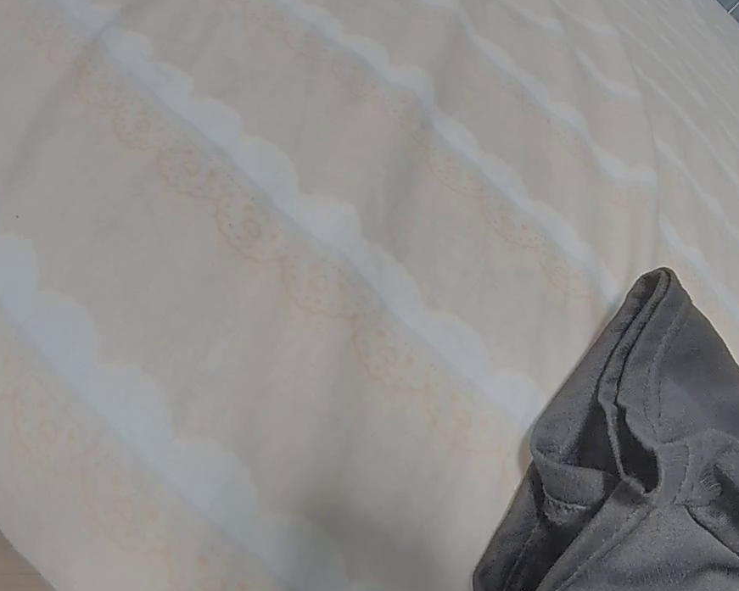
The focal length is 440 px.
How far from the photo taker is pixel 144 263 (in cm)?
12.8

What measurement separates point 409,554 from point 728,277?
0.235 metres

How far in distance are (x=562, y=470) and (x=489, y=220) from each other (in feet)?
0.324

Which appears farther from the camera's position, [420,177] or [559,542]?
[420,177]

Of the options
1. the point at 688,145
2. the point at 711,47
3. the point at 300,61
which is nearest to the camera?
the point at 300,61

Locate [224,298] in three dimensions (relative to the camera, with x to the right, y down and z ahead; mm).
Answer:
(-40, 0, 127)

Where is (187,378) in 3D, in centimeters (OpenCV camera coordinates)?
(-4.7, 1.9, 11.5)

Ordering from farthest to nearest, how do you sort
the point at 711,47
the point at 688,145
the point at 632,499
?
1. the point at 711,47
2. the point at 688,145
3. the point at 632,499

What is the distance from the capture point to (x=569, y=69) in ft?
0.802

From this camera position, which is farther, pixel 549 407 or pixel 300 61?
pixel 300 61

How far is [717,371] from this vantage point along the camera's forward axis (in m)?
0.139

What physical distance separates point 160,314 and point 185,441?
34 millimetres

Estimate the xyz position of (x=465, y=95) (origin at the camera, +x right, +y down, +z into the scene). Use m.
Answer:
(0.038, -0.094, 0.202)

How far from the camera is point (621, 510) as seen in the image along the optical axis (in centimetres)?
8.8

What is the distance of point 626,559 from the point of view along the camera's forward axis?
3.38 inches

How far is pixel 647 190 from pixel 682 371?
114 millimetres

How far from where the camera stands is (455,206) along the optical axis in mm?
165

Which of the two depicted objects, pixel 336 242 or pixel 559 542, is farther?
pixel 336 242

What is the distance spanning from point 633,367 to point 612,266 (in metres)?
0.059

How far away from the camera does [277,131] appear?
162 millimetres

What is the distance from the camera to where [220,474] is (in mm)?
105

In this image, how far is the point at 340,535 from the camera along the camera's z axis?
0.102m

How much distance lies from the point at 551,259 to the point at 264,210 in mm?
104
